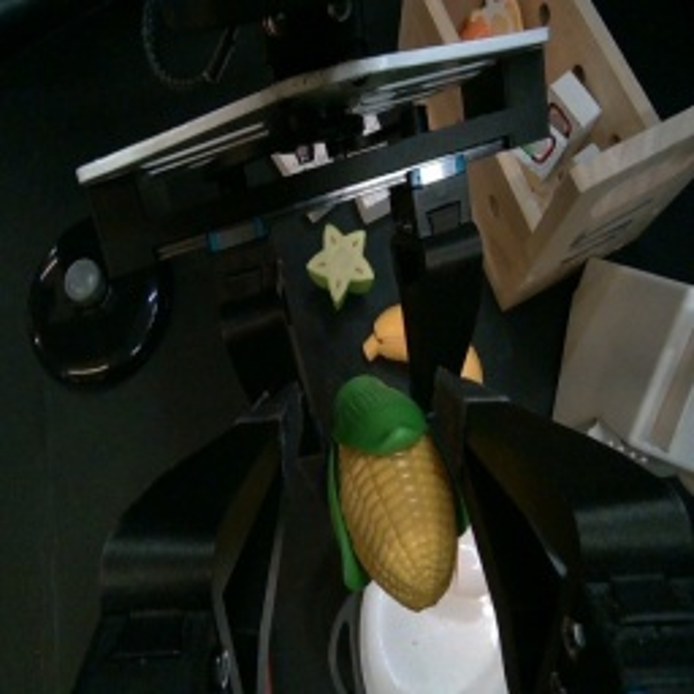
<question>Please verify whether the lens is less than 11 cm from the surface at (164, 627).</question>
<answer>yes</answer>
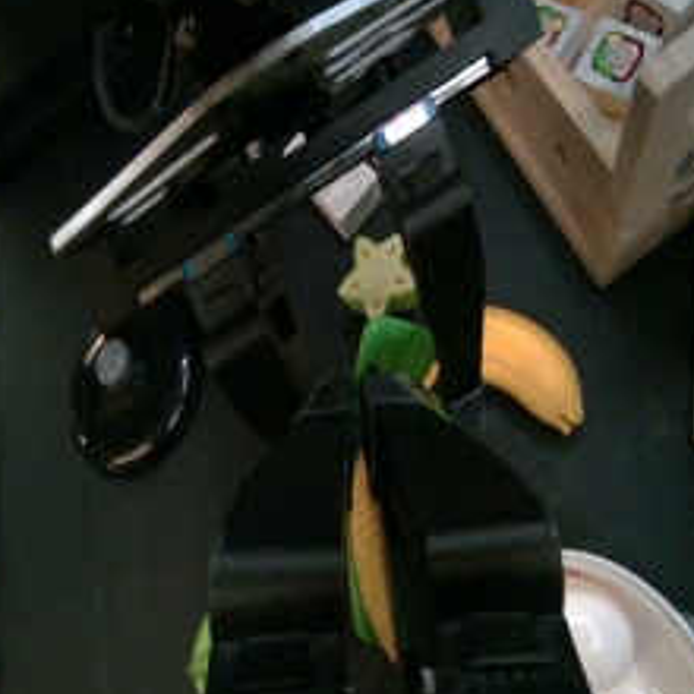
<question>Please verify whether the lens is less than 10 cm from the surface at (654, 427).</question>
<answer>no</answer>
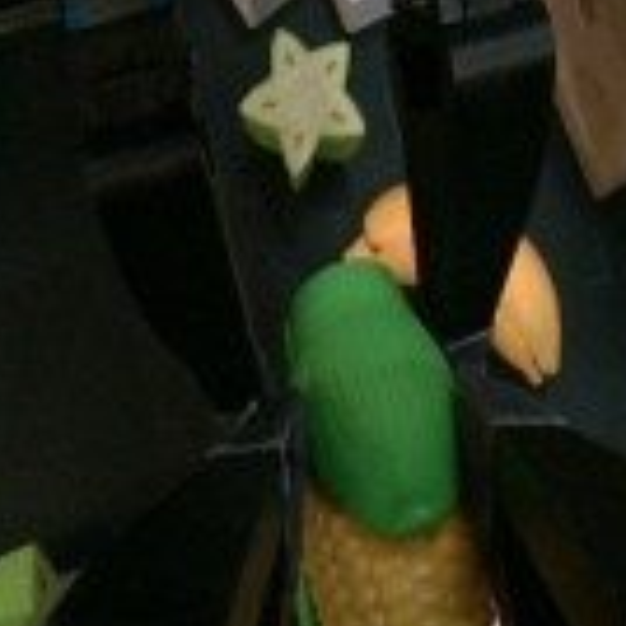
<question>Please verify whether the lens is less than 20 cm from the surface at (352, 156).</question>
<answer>no</answer>
